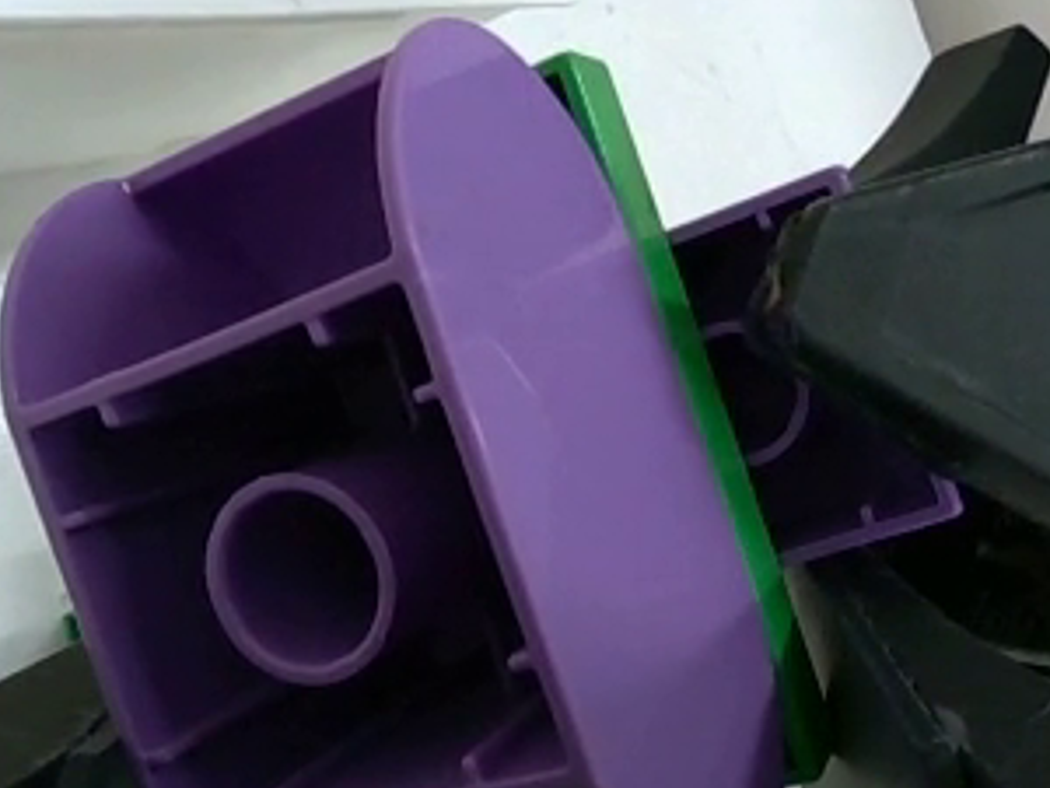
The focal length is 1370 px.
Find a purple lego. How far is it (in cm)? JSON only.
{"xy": [355, 586], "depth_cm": 9.2}
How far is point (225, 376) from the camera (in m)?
0.088
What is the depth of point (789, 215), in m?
0.122
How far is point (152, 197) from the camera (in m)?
0.097
